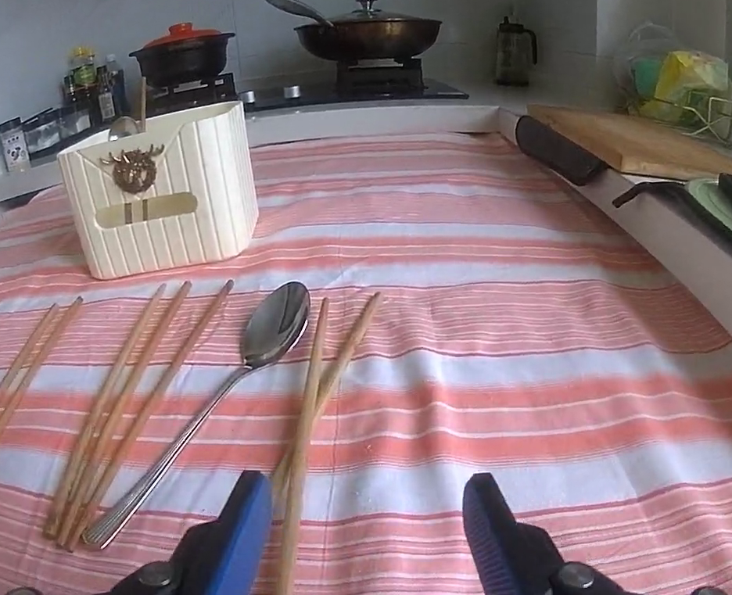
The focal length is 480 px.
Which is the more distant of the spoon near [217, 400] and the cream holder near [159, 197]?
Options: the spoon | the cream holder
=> the cream holder
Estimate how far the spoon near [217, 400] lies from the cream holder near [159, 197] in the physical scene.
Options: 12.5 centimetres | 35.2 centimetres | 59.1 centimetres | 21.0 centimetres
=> 21.0 centimetres
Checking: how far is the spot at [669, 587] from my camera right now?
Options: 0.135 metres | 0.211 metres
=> 0.135 metres
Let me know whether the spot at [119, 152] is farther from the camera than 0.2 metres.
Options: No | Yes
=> Yes
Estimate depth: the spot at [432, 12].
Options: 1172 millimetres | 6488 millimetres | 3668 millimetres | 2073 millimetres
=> 1172 millimetres
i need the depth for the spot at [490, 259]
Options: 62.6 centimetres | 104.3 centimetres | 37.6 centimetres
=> 37.6 centimetres
